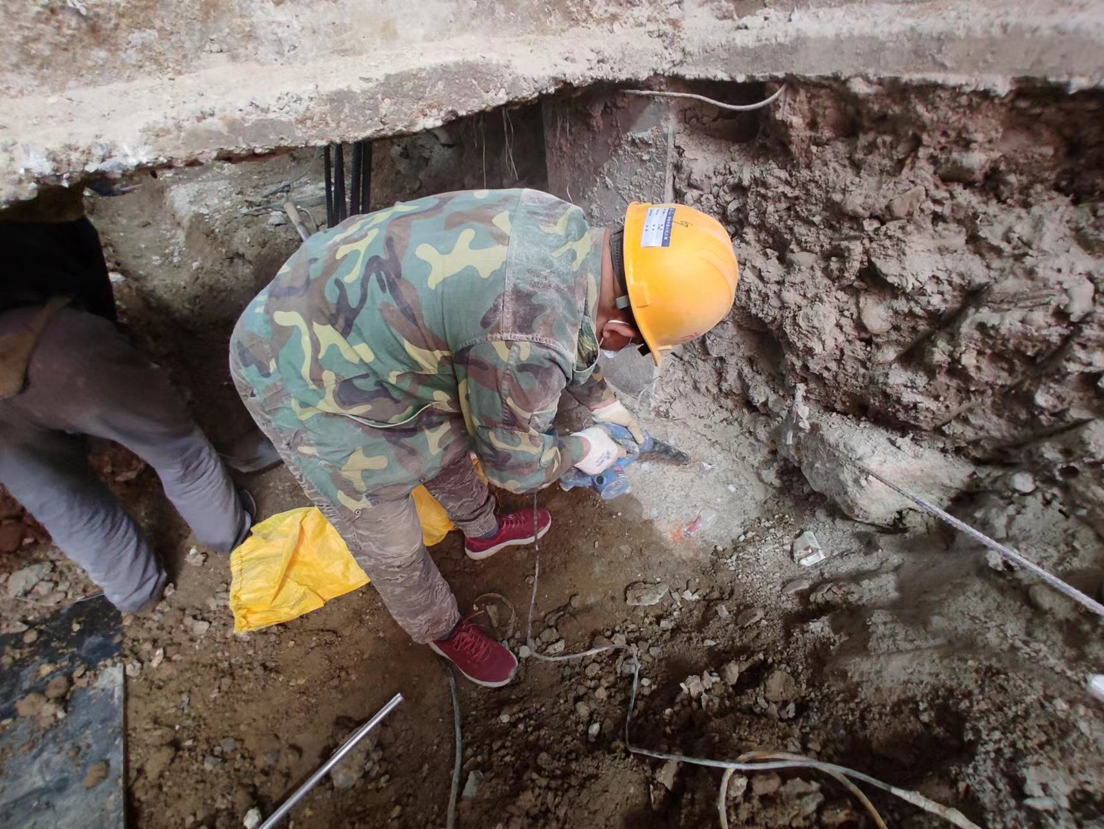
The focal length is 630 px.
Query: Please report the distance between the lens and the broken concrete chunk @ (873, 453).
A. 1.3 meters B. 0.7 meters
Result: A
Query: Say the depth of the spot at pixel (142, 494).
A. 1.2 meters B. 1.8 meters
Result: B
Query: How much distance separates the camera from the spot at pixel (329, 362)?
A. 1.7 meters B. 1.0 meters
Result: B
